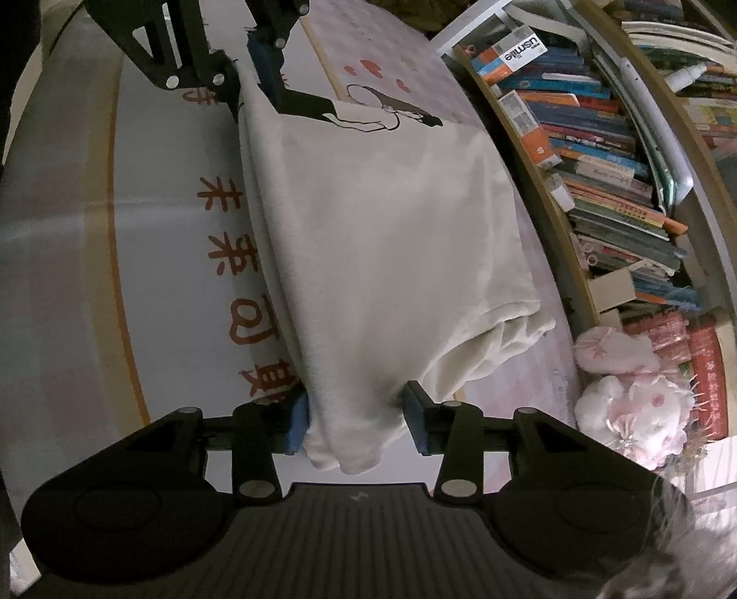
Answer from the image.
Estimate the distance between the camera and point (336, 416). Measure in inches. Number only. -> 4.5
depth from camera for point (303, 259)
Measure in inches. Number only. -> 5.2
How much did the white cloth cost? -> Can't tell from the photo.
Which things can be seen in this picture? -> There are black gripper jaws, a white cloth, a table covering with red writing, a shelf of books and a plush toy.
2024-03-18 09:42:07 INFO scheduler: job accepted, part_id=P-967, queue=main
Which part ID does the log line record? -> The log line records part ID P-967.
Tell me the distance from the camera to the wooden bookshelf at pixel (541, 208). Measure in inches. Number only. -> 19.9
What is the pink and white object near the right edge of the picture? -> A plush toy.
